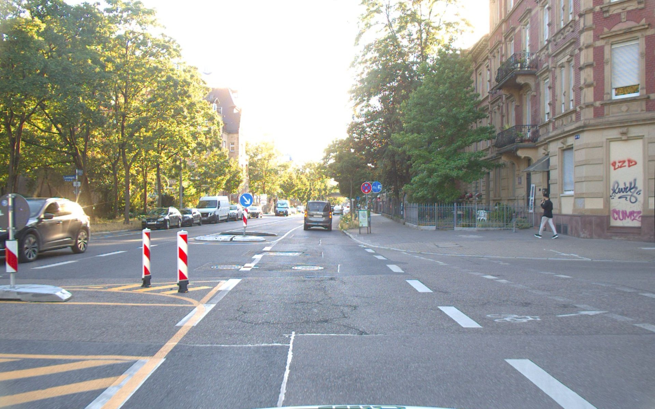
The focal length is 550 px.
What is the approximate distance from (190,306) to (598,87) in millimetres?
19365

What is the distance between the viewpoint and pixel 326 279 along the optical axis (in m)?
11.6

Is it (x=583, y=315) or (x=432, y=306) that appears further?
(x=432, y=306)

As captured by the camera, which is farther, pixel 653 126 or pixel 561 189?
pixel 561 189

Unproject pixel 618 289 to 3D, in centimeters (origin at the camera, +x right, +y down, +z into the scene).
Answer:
(509, 150, 982)

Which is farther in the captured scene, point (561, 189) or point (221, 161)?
point (221, 161)

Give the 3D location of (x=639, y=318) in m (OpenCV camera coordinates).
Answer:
(4.16, 1.52, 7.46)

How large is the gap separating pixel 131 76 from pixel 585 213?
2631 centimetres

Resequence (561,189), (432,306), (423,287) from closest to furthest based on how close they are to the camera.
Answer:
(432,306) < (423,287) < (561,189)

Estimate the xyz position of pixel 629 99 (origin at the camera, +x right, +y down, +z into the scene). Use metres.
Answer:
(11.19, -3.67, 20.74)

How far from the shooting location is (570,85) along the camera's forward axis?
2404 centimetres

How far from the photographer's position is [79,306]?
27.0 feet

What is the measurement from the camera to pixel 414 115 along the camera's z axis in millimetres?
32977

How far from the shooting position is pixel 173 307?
8285 mm

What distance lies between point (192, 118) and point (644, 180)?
31.4m

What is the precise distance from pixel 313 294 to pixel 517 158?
24.9 meters

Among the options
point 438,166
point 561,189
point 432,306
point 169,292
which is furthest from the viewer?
point 438,166

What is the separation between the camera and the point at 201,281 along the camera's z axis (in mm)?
11031

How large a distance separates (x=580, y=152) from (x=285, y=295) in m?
17.6

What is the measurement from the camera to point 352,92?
46.2 meters

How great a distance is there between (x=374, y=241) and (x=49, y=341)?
63.1 feet

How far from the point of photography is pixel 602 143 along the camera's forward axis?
21620mm

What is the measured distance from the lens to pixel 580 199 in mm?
22681
